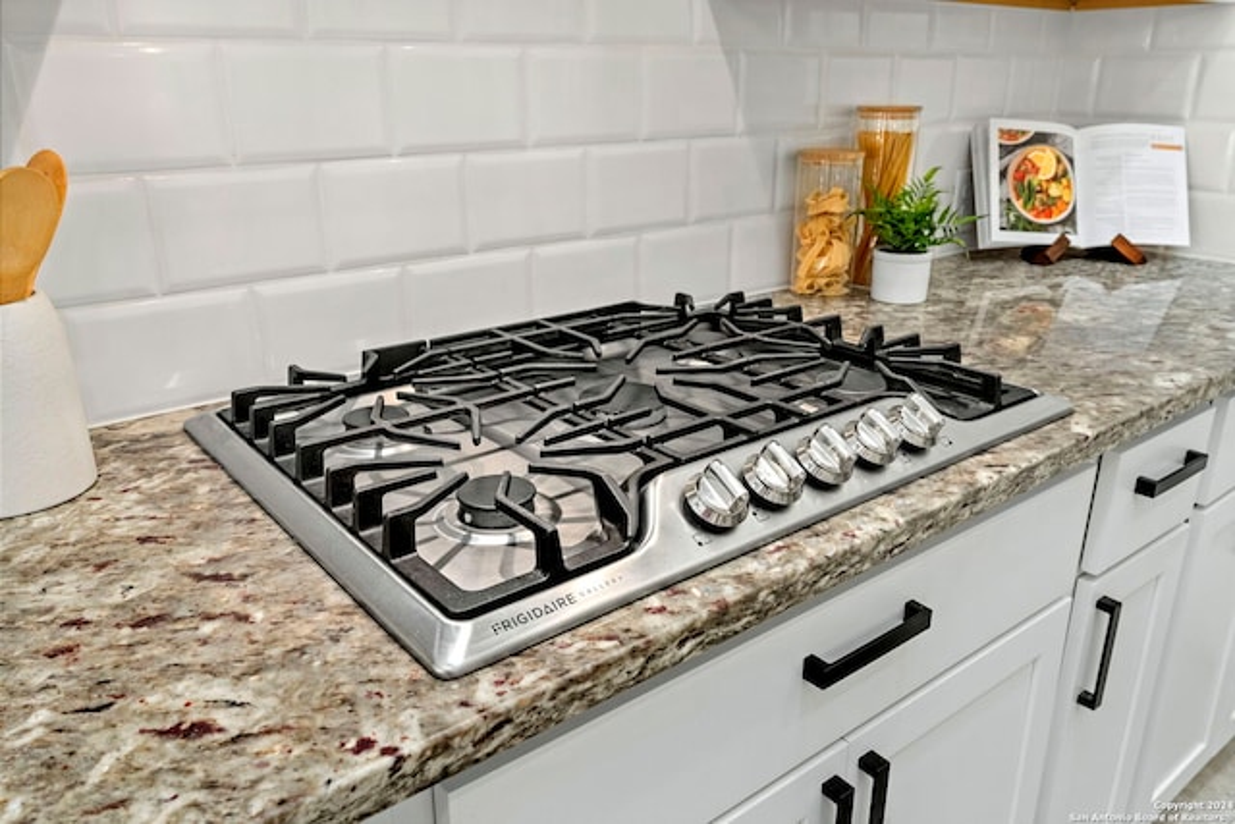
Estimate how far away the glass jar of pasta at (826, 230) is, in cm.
155.2
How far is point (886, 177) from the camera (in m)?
1.58
